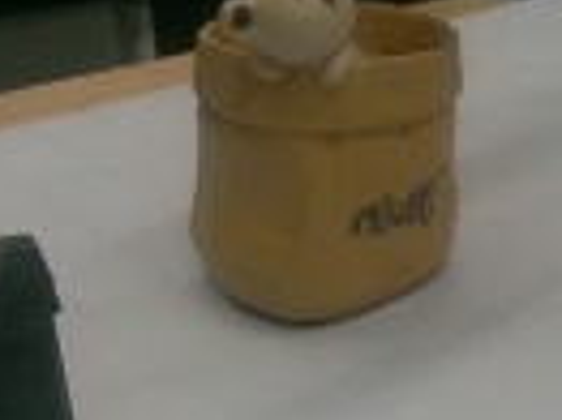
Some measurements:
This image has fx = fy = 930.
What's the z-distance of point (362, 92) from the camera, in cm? ~25.6 centimeters
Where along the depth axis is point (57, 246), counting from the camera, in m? ~0.338 meters
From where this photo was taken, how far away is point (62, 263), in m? ~0.327 meters
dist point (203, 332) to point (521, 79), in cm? ~28.1 centimeters
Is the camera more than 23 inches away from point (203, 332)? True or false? false
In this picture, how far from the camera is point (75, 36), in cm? ~191.3 centimeters
